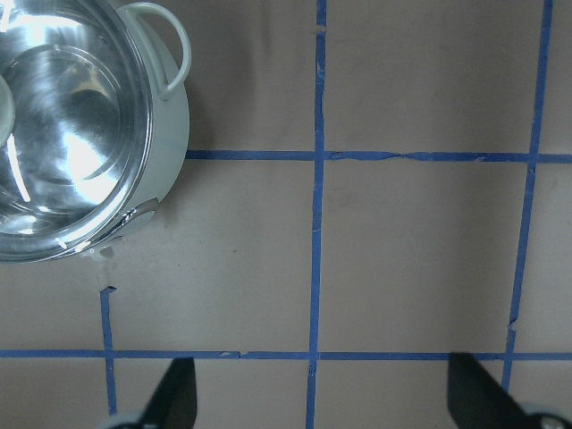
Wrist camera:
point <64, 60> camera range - 39.6 cm.
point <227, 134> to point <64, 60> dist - 16.9 cm.
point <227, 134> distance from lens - 45.3 cm.
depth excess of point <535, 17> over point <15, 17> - 6.1 cm.
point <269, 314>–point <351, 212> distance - 15.4 cm.
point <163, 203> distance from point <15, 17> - 21.8 cm.
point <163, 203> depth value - 46.6 cm.
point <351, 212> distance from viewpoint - 46.9 cm.
